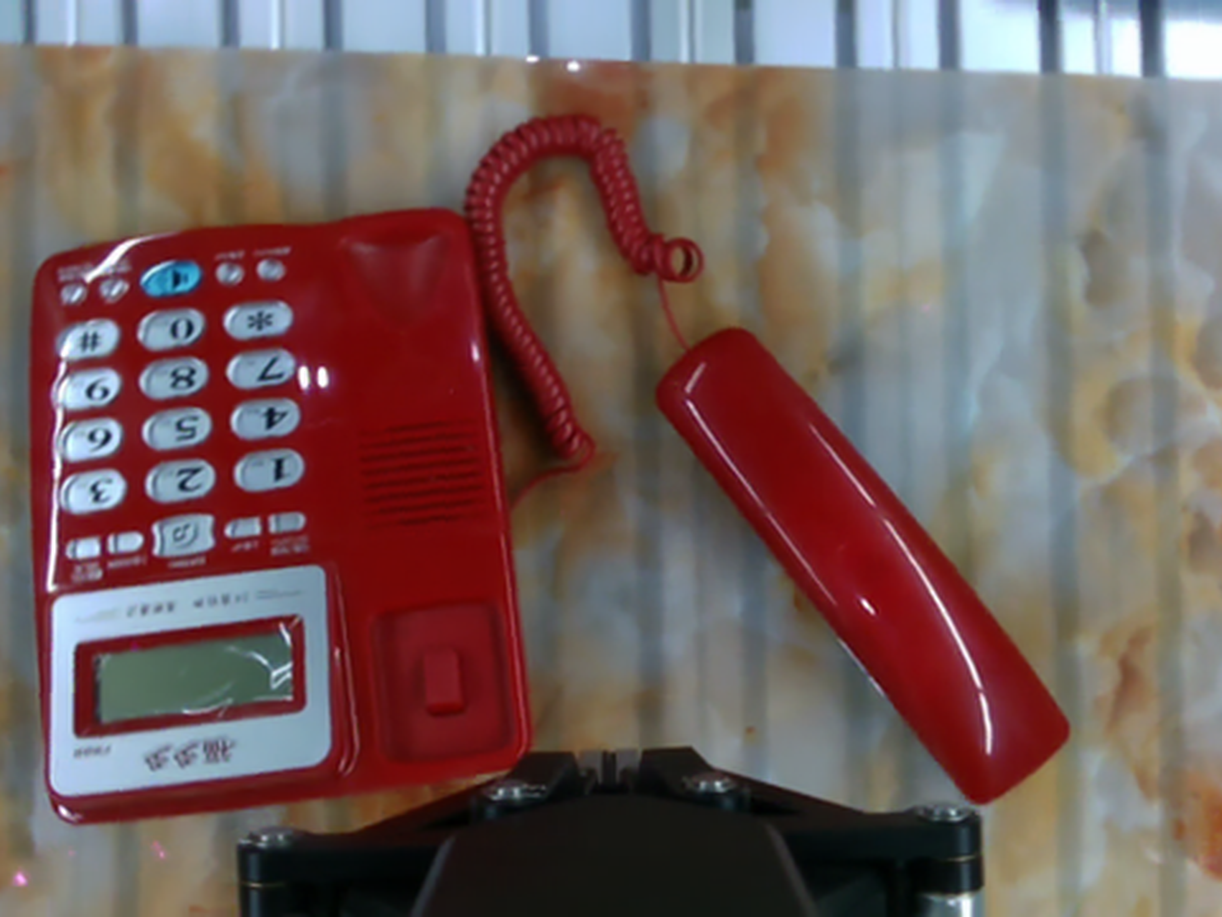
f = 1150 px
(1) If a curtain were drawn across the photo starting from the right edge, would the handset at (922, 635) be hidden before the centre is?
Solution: Yes
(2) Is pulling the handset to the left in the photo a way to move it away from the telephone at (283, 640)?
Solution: No
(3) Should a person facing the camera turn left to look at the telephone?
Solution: No
